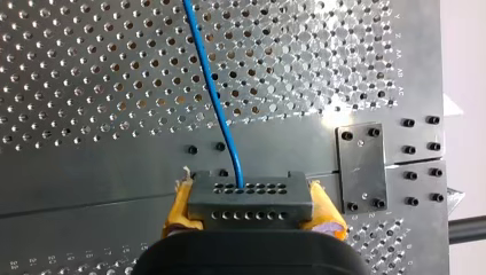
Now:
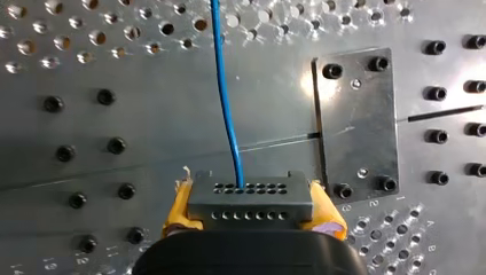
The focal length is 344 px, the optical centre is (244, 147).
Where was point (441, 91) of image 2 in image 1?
[413, 148]
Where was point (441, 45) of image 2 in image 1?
[412, 121]
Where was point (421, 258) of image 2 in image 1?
[402, 253]
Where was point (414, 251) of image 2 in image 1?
[397, 247]
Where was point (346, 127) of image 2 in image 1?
[355, 168]
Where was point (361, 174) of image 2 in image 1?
[364, 197]
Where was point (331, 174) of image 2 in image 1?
[346, 196]
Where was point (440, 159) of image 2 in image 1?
[413, 190]
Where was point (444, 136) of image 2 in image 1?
[415, 176]
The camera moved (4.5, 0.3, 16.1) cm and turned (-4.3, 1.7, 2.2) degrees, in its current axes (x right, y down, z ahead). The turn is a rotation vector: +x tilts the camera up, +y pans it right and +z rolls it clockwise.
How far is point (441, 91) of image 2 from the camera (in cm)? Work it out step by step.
Match in image 1: (413, 148)
Lens distortion: small
With the camera's turn undone = (413, 148) rotated by (4.3, -1.7, -2.2) degrees = (400, 116)
Disparity in x = 400 - 441 = -41 px
Pixels from centre = 400 - 244 = 156 px
Depth = (focal length * move right - pixels from centre * move ahead) / disparity = (344 * 4.5 - 156 * 16.1) / (-41) = (1548 - 2511.6) / (-41) = -963.6 / (-41) = 23.5 cm
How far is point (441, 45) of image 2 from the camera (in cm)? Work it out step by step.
Match in image 1: (412, 121)
Lens distortion: small
With the camera's turn undone = (412, 121) rotated by (4.3, -1.7, -2.2) degrees = (399, 89)
Disparity in y = 89 - 45 = 44 px
Pixels from centre = 89 - 147 = -58 px
Depth = (focal length * move down - pixels from centre * move ahead) / disparity = (344 * 0.3 - (-58) * 16.1) / 44 = (103.2 - (-933.8)) / 44 = 1037 / 44 = 23.6 cm
